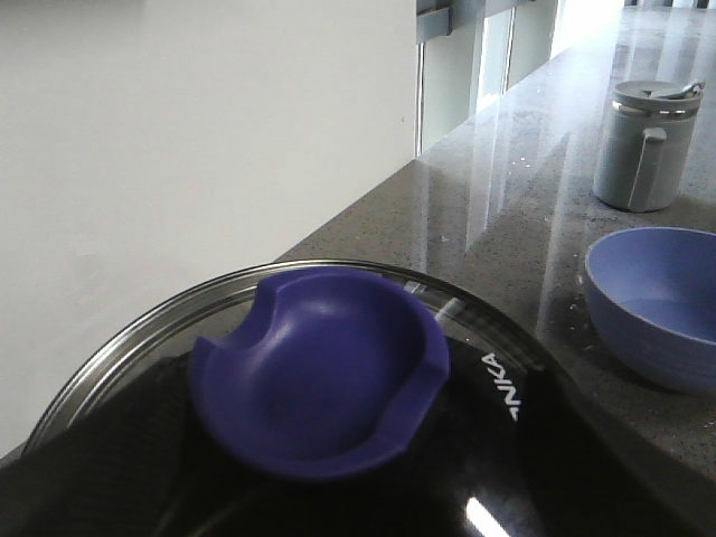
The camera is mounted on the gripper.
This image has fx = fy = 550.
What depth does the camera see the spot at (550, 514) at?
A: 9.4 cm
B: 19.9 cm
A: 9.4 cm
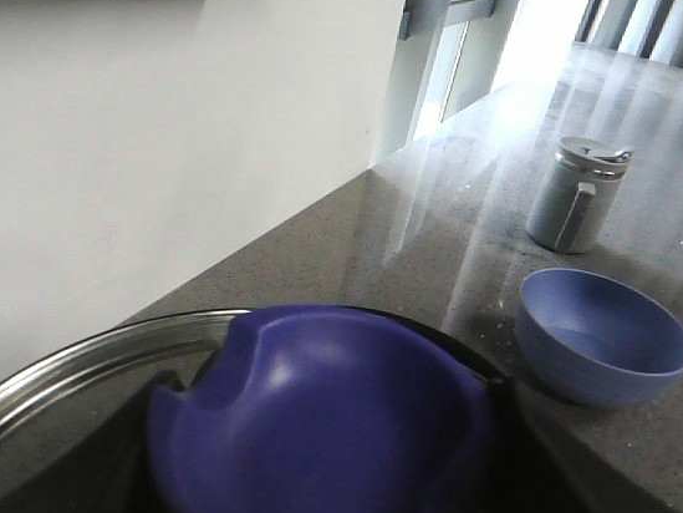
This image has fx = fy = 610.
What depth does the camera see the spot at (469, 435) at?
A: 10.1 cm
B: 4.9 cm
A: 10.1 cm
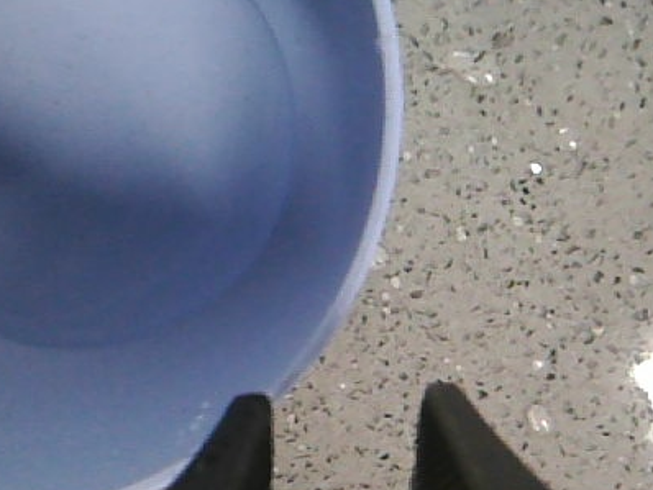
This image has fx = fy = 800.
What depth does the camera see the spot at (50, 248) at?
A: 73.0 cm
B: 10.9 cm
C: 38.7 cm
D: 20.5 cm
D: 20.5 cm
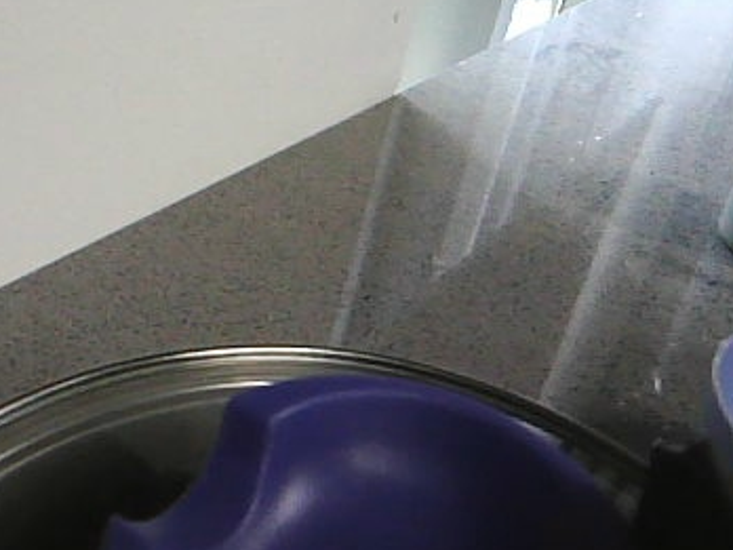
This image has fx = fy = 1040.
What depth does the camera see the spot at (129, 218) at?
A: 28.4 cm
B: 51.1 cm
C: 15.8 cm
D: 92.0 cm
B: 51.1 cm
